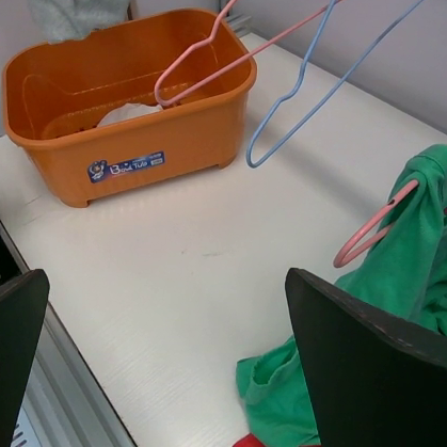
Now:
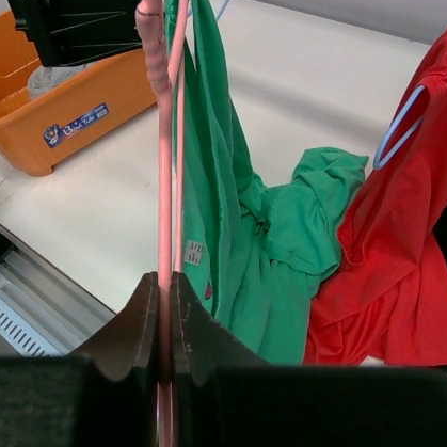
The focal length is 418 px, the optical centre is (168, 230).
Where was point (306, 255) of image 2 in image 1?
hidden
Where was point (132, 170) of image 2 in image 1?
[172, 229]
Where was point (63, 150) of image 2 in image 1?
[104, 188]
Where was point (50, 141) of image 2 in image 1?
[93, 175]
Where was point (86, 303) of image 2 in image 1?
[77, 368]
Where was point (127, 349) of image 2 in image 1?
on the gripper
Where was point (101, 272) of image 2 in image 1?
[104, 337]
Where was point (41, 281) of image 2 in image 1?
hidden
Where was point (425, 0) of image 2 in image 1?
out of view
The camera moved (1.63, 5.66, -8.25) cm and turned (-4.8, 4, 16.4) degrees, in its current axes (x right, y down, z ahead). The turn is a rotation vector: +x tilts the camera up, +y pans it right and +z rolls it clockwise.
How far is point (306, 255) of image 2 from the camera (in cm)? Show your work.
In image 1: hidden, so can't triangulate
Depth ≈ 52.8 cm
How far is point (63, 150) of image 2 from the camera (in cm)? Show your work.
In image 1: (104, 188)
Lens distortion: small
Corrected for the turn = (104, 188) rotated by (4.8, -4, -16.4) degrees = (59, 176)
Shift in y = 176 − 150 = 26 px
Pixels from centre = 176 − 230 = -54 px
Depth = (focal length × move down − pixels from centre × move ahead) ÷ shift = (418 × 5.66 − (-54) × (-8.25)) ÷ 26 = (2365.88 − 445.5) ÷ 26 = 1920.38 ÷ 26 = 73.9 cm
